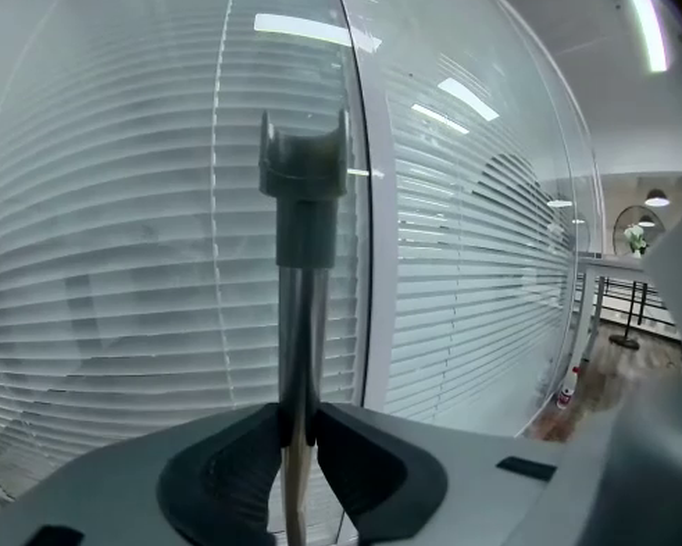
### The handle at (303, 293) is how far from the camera?
7.4 cm

### Camera distance of the spot at (264, 202)?
18.7 cm

### How much farther from the viewer is the spot at (474, 164) than the spot at (350, 375)?
8.4 cm

### Distance of the spot at (341, 254) from camera < 60 cm? Answer yes or no.
Yes

### What is the distance between the spot at (367, 295) and the handle at (303, 293), measured point to point?
17.1 cm

### Find the depth of the spot at (128, 231).
13.1 cm

### Next: depth of the spot at (457, 371) minus depth of the spot at (367, 295).
9.7 cm

### Find the real distance, not the image one, between the spot at (474, 164) and the spot at (350, 375).
38.5 cm

